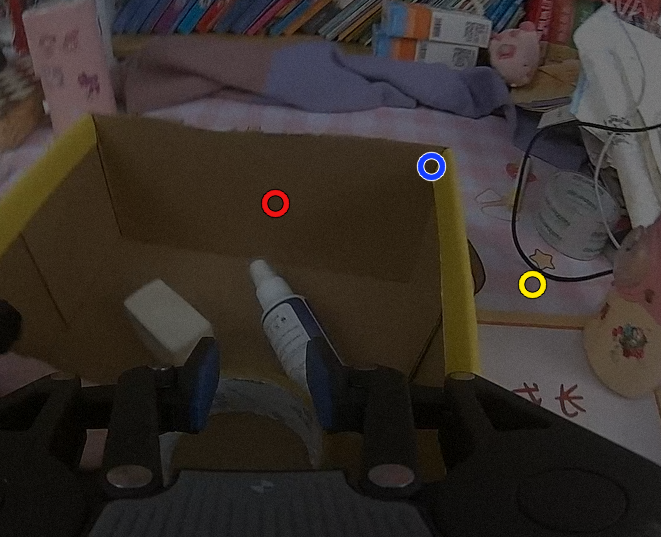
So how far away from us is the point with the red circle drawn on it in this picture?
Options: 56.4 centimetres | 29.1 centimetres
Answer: 29.1 centimetres
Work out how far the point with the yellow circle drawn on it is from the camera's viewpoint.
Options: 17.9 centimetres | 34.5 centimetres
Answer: 34.5 centimetres
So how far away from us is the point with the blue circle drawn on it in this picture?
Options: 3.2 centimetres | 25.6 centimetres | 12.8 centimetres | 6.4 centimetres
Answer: 25.6 centimetres
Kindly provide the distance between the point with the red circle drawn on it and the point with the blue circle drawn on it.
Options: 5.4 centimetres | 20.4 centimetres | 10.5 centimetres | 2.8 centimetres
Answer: 10.5 centimetres
